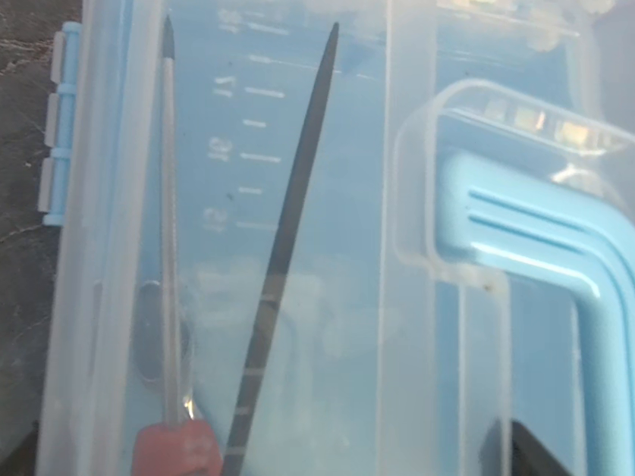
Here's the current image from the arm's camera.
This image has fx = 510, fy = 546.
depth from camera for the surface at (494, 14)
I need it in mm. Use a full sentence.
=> In camera coordinates, the surface at (494, 14) has a depth of 116 mm.
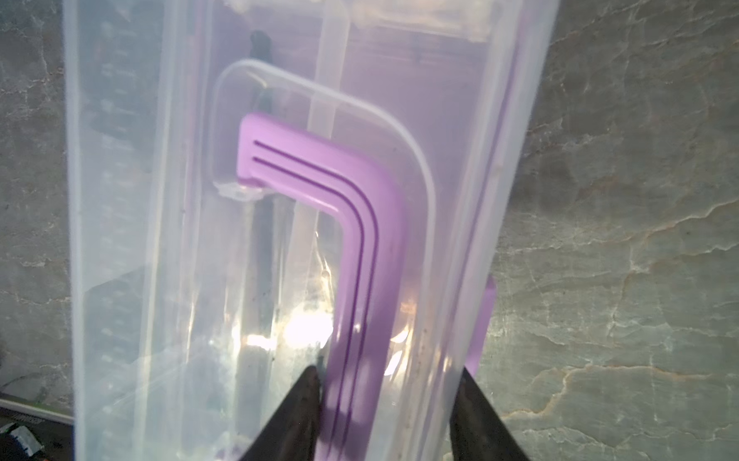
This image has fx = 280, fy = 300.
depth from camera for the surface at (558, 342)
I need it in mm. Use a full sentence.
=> In camera coordinates, the surface at (558, 342) has a depth of 185 mm.
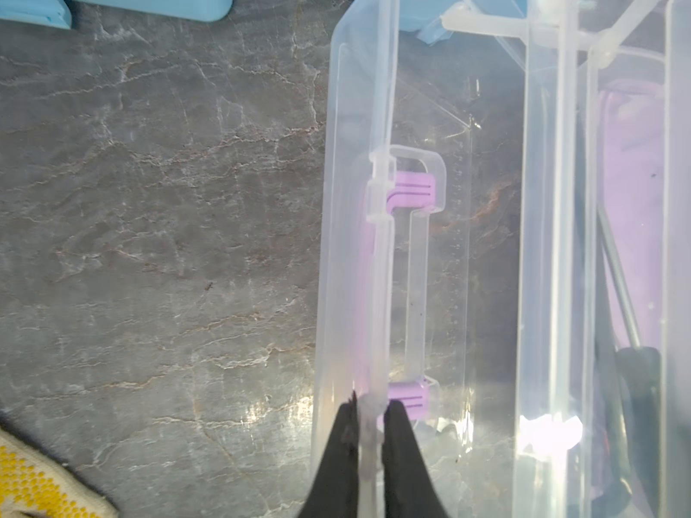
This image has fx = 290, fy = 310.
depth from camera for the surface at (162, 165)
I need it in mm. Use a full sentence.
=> In camera coordinates, the surface at (162, 165) has a depth of 219 mm.
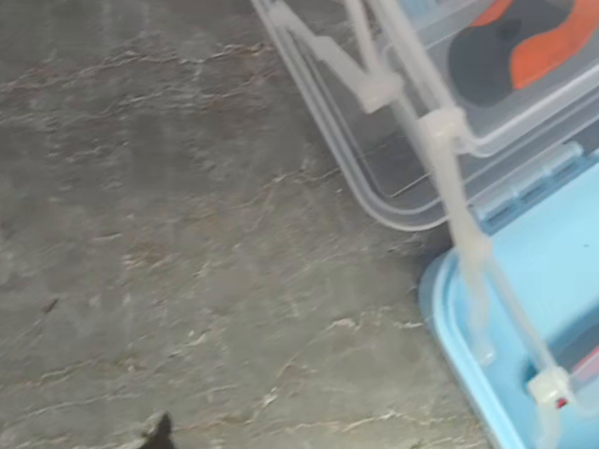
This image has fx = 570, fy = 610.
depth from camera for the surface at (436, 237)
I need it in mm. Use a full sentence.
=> In camera coordinates, the surface at (436, 237) has a depth of 276 mm.
